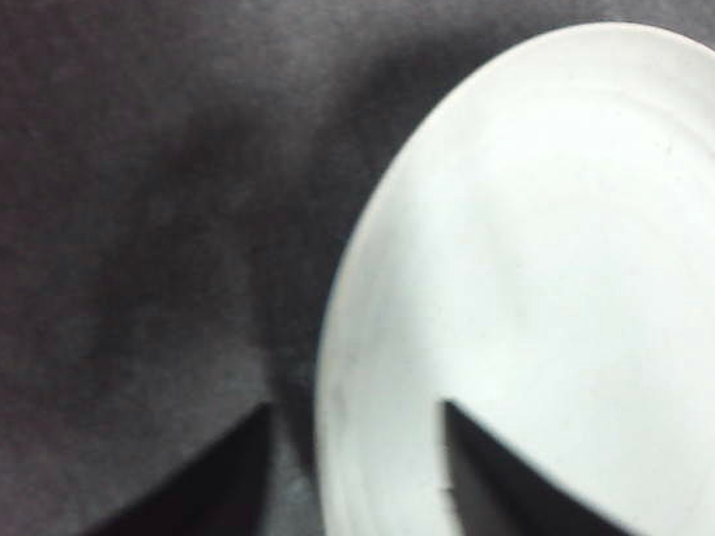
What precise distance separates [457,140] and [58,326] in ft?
0.374

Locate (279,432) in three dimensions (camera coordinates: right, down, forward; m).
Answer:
(-0.021, 0.044, 0.159)

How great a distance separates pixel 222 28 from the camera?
16.3cm

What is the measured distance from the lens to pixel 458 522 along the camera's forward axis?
0.351 ft

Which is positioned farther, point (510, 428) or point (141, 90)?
point (510, 428)

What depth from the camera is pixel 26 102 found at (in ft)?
0.479

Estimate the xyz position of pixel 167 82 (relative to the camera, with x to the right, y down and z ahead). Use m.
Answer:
(-0.050, -0.049, 0.157)

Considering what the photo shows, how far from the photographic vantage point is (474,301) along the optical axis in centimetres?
17.4

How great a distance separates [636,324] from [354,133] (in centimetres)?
11.1

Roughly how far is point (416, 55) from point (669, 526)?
0.172m

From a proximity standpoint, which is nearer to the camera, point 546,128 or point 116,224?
point 116,224

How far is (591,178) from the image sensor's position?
0.628ft

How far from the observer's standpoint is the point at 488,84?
16.2 centimetres

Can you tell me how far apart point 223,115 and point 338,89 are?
0.112ft

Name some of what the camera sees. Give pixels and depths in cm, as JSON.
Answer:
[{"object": "white plate", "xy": [557, 288], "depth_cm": 18.5}]

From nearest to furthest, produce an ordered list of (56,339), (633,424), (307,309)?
(56,339)
(307,309)
(633,424)

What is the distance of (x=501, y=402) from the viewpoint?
176 mm

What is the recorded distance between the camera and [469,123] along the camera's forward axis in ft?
0.544
